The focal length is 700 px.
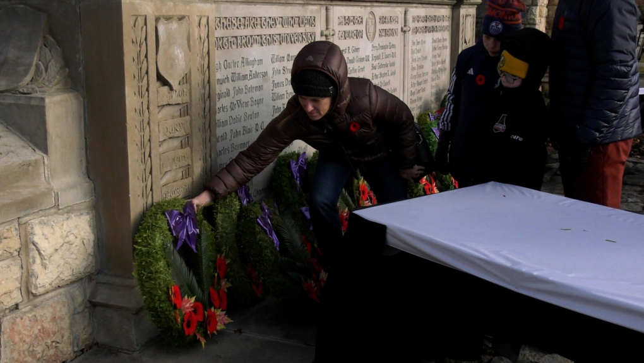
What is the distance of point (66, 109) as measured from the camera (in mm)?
3227

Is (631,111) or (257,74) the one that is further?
(257,74)

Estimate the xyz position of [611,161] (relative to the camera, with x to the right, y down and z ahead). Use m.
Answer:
(1.45, -0.10, 3.52)

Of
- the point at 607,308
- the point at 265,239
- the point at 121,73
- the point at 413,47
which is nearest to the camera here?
the point at 607,308

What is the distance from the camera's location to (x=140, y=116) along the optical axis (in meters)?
3.30

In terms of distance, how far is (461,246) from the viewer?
2205 mm

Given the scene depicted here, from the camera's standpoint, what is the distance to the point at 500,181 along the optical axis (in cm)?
336

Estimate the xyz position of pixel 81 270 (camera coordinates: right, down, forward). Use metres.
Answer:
(-1.14, 0.42, 3.34)

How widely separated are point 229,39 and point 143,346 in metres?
1.76

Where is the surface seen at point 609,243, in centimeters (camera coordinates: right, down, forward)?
(96, 21, 234)

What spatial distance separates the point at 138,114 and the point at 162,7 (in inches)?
20.8

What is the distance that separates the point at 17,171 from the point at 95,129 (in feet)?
1.37

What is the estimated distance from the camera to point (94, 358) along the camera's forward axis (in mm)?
3348

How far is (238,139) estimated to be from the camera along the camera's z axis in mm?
4211

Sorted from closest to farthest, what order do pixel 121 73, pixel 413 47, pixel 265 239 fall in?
pixel 121 73, pixel 265 239, pixel 413 47

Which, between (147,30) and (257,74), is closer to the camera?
(147,30)

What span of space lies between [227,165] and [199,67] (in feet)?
1.77

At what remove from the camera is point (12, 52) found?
3219 mm

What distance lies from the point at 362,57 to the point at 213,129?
222cm

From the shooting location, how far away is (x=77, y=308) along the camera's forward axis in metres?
3.35

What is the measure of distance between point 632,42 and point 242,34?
2121 millimetres

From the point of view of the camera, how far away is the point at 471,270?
2174mm

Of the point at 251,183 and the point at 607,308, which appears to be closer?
the point at 607,308
